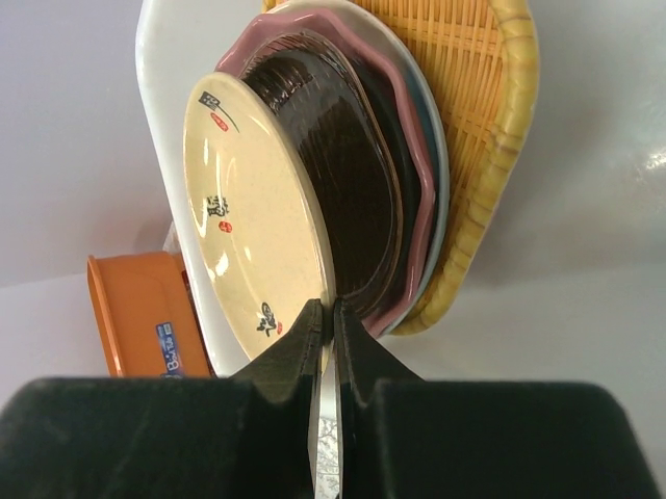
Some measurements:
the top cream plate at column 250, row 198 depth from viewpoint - 21.2 centimetres
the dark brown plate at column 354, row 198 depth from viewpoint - 18.4 centimetres
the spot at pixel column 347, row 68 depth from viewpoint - 16.8 centimetres
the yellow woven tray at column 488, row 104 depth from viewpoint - 16.8 centimetres
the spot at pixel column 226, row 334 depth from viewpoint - 33.5 centimetres
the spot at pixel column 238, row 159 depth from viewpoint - 20.6 centimetres
